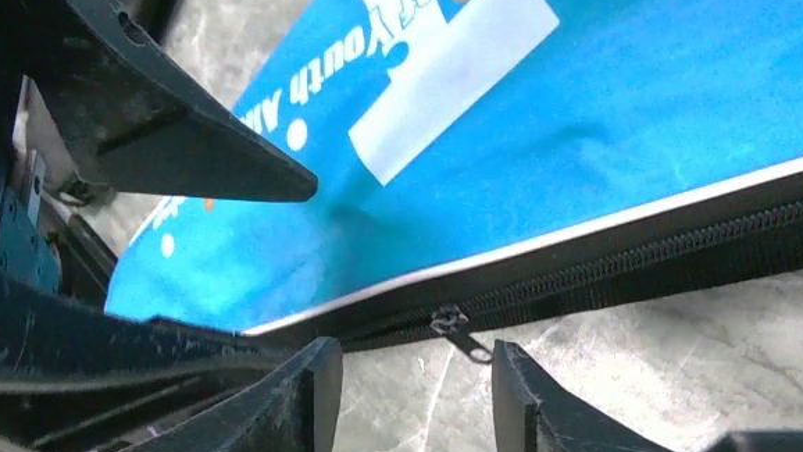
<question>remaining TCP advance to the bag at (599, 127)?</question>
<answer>Roughly 6 cm.</answer>
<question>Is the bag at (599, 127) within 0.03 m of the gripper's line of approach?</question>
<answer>no</answer>
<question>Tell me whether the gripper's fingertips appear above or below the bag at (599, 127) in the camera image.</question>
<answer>Below.</answer>
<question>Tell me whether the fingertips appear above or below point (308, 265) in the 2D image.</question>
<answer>Below.</answer>
